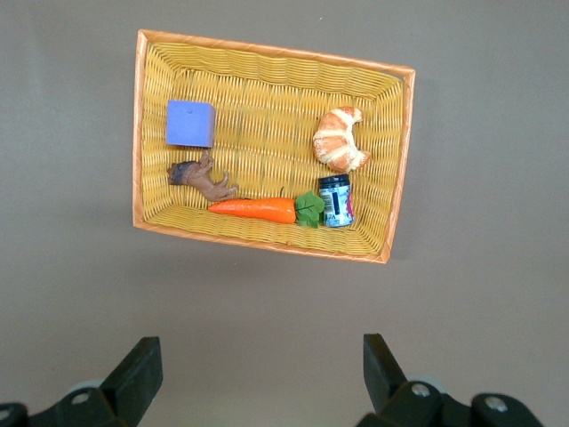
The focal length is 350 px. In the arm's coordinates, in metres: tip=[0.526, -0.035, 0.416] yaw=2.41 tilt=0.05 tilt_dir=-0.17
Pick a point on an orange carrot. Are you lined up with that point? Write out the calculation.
Orange carrot: pixel (277, 209)
Spot straight below the gripper: (287, 218)
Offset right in the picture ≈ -0.016 m
Offset up in the picture ≈ 0.014 m
Picture right, in the arm's axes = (cos(yaw), sin(yaw)) = (cos(2.41), sin(2.41)) = (-0.744, 0.668)
Picture up, in the arm's axes = (-sin(yaw), cos(yaw)) = (-0.668, -0.744)
Move = offset right × picture right + offset up × picture up = -0.016 × (-0.744, 0.668) + 0.014 × (-0.668, -0.744) = (0.003, -0.021) m
Goal = tip + move = (0.526, -0.035) + (0.003, -0.021) = (0.529, -0.056) m
Distance to move = √(0.003² + (-0.021)²) = 0.021 m
Lined up (within 0.02 m)? 0.021 ≥ 0.02, so no
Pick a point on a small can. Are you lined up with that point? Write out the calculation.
Small can: pixel (334, 187)
Spot straight below the gripper: (287, 218)
Offset right in the picture ≈ 0.072 m
Offset up in the picture ≈ 0.049 m
Picture right, in the arm's axes = (cos(yaw), sin(yaw)) = (cos(2.41), sin(2.41)) = (-0.744, 0.668)
Picture up, in the arm's axes = (-sin(yaw), cos(yaw)) = (-0.668, -0.744)
Move = offset right × picture right + offset up × picture up = 0.072 × (-0.744, 0.668) + 0.049 × (-0.668, -0.744) = (-0.086, 0.012) m
Goal = tip + move = (0.526, -0.035) + (-0.086, 0.012) = (0.440, -0.023) m
Distance to move = √((-0.086)² + 0.012²) = 0.087 m
Lined up (within 0.02 m)? 0.087 ≥ 0.02, so no
